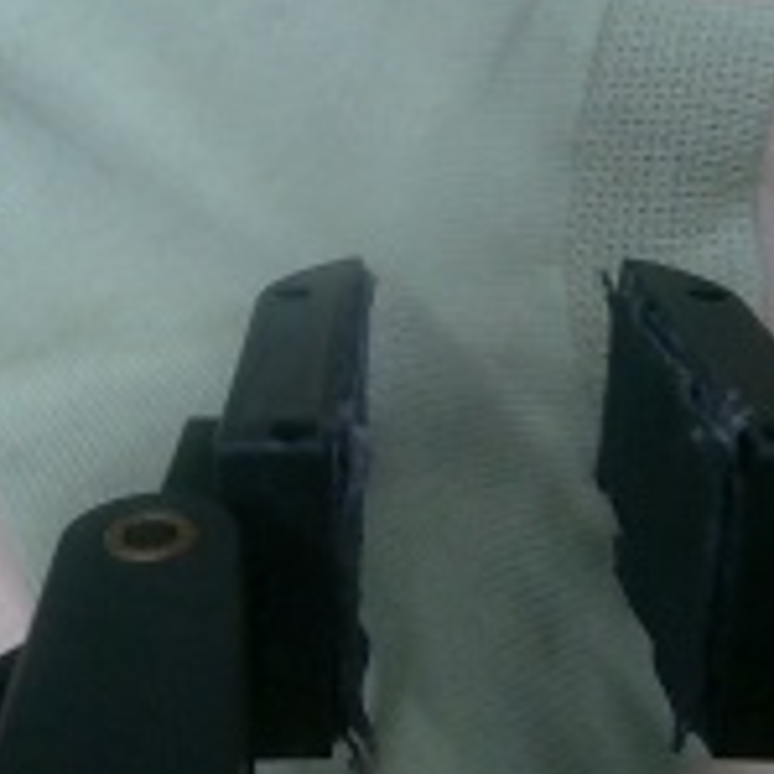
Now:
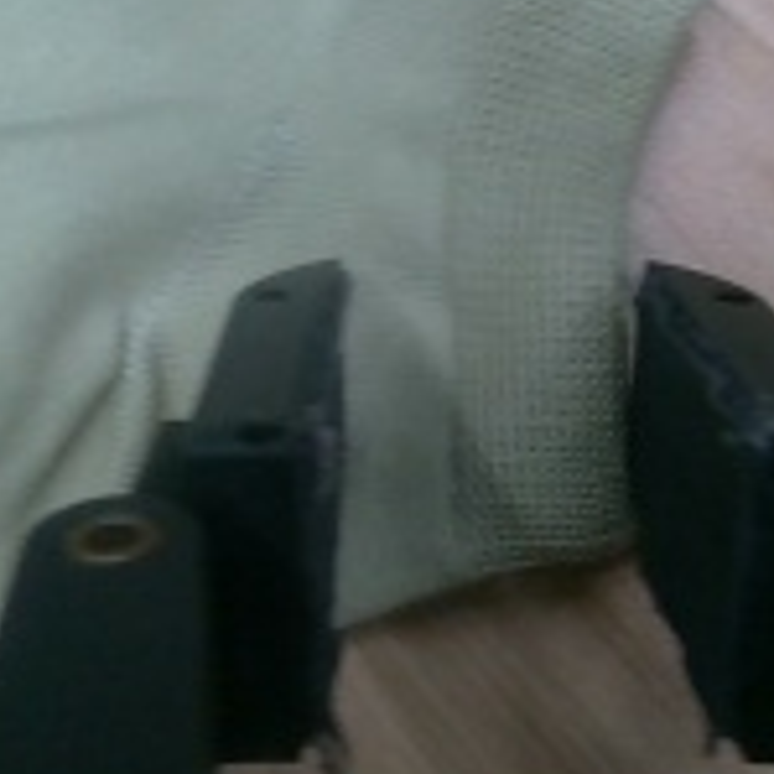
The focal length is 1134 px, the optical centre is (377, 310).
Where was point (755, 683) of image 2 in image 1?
on the gripper
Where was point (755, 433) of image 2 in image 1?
on the gripper
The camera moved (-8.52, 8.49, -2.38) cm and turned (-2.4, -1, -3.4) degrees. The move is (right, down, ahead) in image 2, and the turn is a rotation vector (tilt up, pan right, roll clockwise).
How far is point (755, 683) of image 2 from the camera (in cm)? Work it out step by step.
In image 1: it moves with the camera, so can't triangulate
Estimated depth: about 7.3 cm
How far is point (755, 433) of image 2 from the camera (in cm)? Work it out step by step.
In image 1: it moves with the camera, so can't triangulate
Estimated depth: about 7.1 cm
